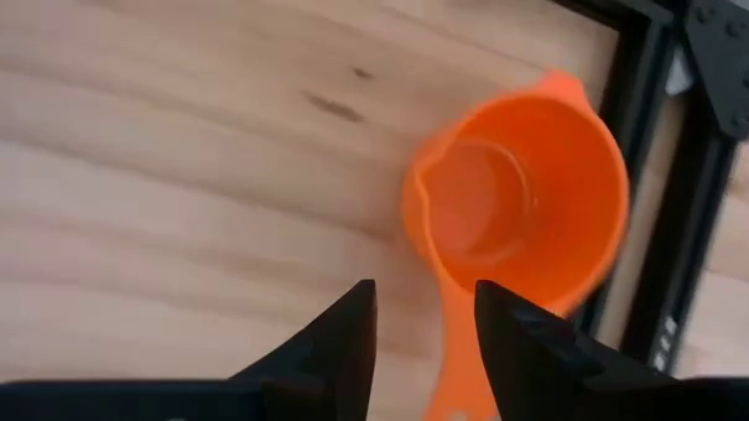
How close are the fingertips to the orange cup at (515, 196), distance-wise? 12.1 cm
